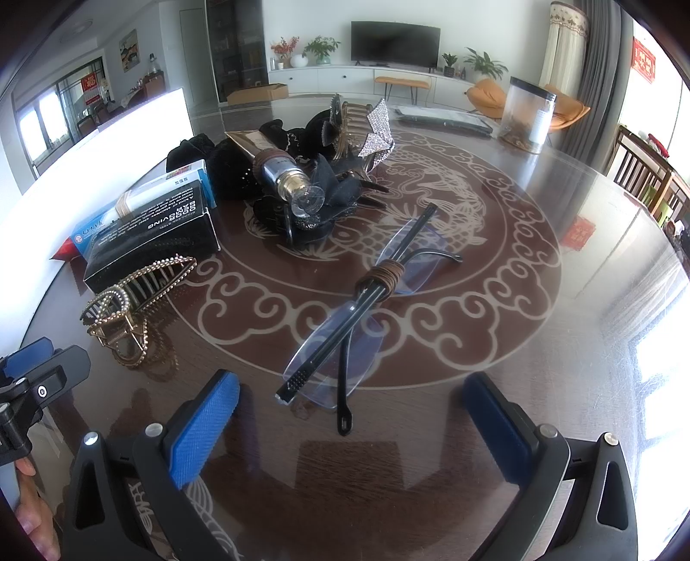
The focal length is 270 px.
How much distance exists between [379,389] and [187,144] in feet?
0.802

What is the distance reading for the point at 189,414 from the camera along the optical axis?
0.233 feet

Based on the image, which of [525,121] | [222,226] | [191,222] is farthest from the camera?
[525,121]

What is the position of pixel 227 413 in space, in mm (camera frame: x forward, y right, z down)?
(96, -52, 50)

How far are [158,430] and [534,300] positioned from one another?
0.203 metres

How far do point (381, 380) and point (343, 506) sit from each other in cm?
6.1

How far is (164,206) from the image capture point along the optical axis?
0.472 feet

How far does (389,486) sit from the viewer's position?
89 millimetres

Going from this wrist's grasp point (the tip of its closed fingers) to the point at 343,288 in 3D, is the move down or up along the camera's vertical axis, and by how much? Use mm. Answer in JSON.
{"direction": "up", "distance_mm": 41}

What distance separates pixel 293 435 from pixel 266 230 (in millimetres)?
137

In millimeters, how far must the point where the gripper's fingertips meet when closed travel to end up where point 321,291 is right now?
47

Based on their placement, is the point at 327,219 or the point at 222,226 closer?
the point at 327,219

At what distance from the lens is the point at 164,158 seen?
28.3cm

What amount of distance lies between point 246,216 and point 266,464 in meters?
0.171

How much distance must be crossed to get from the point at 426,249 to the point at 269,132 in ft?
0.568

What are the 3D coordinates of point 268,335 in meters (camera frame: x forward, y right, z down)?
(0.131, -0.041, 0.020)

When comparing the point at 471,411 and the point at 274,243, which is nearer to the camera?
the point at 471,411

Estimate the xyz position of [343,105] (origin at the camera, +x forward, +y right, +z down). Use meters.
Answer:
(0.160, -0.004, -0.141)

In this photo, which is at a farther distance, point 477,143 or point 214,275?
point 477,143

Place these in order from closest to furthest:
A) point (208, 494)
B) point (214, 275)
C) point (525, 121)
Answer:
1. point (208, 494)
2. point (214, 275)
3. point (525, 121)

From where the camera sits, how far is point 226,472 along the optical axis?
3.52 inches

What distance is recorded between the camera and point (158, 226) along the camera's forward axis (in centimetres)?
13.0

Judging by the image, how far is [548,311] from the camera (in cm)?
13.8

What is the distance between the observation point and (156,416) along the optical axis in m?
0.101

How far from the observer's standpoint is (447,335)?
13.1 cm

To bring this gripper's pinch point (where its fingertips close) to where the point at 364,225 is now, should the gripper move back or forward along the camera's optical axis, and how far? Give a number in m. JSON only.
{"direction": "forward", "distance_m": 0.051}

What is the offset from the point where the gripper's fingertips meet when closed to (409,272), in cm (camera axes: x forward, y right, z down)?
(2.6, 3.5, -5.1)
